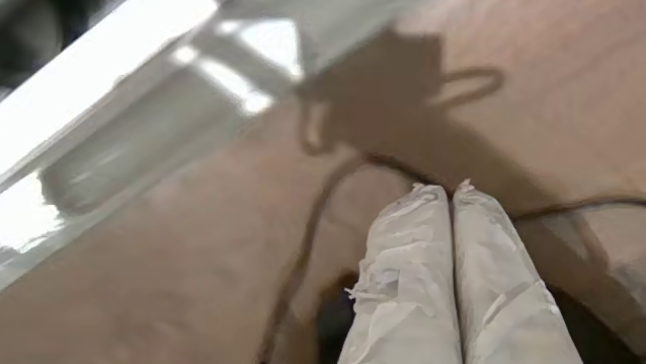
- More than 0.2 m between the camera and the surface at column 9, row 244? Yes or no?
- Yes
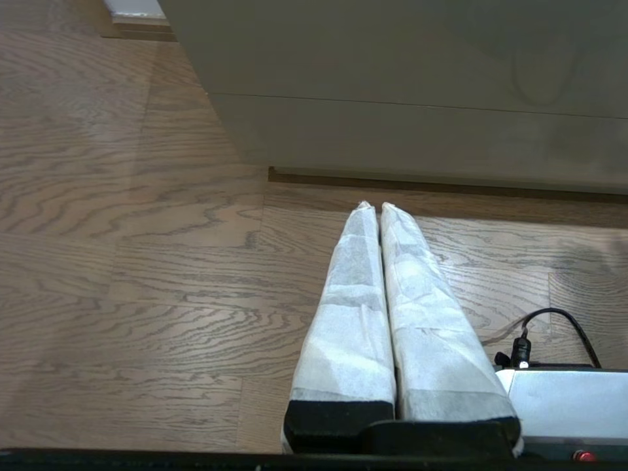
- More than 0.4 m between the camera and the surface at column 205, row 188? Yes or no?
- Yes
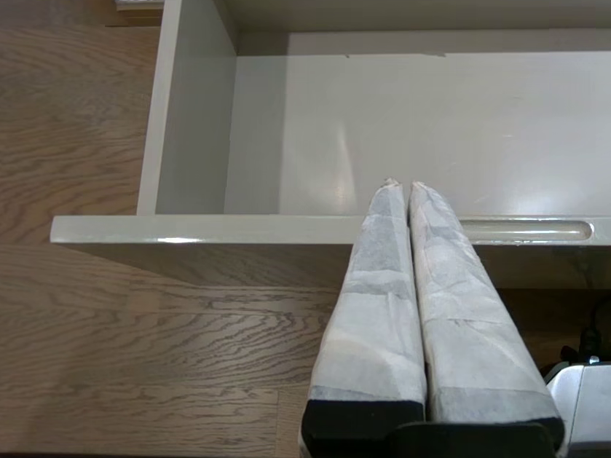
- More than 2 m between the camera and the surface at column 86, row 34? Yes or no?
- No
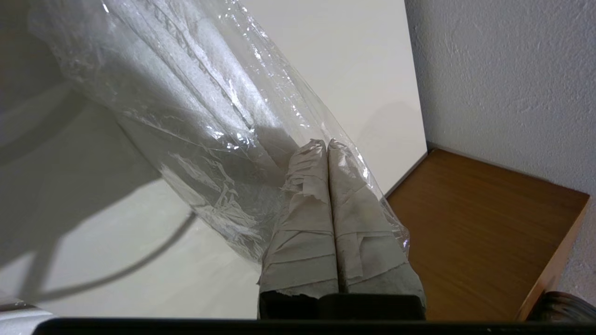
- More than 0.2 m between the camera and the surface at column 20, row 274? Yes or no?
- Yes
